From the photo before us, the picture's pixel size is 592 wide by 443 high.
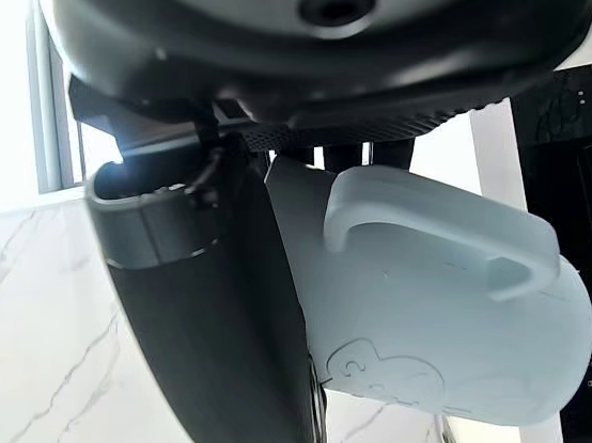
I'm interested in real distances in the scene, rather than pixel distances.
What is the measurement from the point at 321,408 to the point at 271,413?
0.03 m

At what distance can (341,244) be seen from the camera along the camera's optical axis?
0.09 m

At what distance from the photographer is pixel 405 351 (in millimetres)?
98

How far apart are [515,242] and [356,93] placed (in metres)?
0.07

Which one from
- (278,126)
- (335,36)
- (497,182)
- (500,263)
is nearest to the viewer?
(335,36)

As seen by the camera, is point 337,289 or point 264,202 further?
point 337,289

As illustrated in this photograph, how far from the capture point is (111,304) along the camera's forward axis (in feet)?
3.15

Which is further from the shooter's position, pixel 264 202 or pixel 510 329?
pixel 510 329

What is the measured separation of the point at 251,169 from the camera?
2.66 inches

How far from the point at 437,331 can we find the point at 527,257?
1.27 inches

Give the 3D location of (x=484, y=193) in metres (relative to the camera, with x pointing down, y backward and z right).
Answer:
(-0.028, -0.322, 0.189)

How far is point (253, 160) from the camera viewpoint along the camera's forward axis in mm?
72

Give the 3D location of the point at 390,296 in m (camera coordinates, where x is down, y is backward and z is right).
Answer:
(0.022, -0.095, 0.028)

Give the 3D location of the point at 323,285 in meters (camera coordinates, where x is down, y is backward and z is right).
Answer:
(0.019, -0.094, 0.008)

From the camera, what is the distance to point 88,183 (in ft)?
0.19

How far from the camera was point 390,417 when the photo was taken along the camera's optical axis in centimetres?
84.0

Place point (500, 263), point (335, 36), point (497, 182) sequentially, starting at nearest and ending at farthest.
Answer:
point (335, 36)
point (500, 263)
point (497, 182)

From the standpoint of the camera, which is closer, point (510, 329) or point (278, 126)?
point (278, 126)

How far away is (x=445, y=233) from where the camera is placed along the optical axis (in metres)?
0.09

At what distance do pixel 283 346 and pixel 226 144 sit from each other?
46 mm

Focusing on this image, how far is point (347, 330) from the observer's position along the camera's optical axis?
0.314 ft

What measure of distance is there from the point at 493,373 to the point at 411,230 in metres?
0.06

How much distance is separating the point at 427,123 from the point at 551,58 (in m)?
0.02
